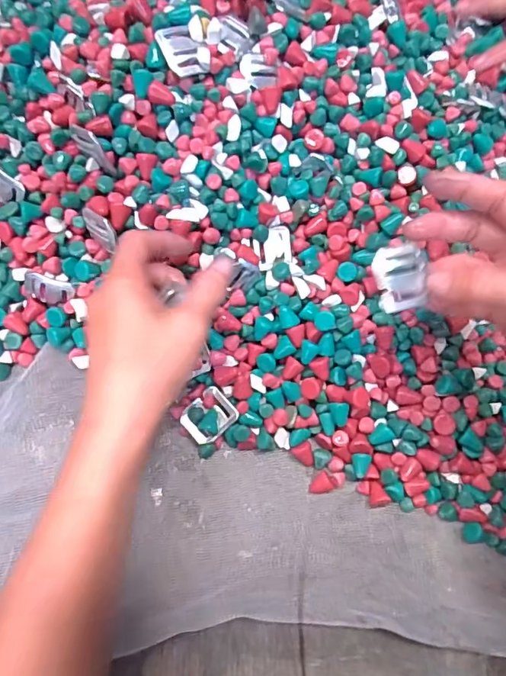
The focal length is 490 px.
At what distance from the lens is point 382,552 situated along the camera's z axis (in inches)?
13.00

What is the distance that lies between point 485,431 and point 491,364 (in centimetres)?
5.2

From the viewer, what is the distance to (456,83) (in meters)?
0.369

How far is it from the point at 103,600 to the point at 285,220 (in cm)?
25.8

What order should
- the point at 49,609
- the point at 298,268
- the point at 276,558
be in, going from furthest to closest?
the point at 298,268, the point at 276,558, the point at 49,609

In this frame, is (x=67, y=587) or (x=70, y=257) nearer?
(x=67, y=587)

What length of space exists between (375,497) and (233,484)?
0.099 meters

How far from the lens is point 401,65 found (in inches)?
14.34

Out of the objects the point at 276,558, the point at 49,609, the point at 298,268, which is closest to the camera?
the point at 49,609

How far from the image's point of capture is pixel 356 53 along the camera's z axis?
0.353 metres

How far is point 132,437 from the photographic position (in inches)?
9.54

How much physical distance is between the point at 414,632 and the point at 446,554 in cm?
6.2

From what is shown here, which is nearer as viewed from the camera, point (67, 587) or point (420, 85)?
point (67, 587)

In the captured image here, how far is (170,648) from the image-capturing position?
1.023 ft

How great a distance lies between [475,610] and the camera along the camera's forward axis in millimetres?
305

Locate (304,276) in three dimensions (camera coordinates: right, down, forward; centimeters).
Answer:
(3.7, -4.4, 35.0)

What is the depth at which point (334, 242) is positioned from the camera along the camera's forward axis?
0.354 meters

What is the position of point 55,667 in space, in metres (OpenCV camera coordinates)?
(-0.086, 0.144, 0.214)

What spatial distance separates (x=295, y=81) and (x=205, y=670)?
15.44 inches

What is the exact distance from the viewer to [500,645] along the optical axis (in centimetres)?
29.7

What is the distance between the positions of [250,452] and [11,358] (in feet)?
0.610

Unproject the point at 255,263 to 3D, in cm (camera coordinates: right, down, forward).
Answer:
(0.2, -5.2, 34.3)

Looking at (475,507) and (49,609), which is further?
(475,507)
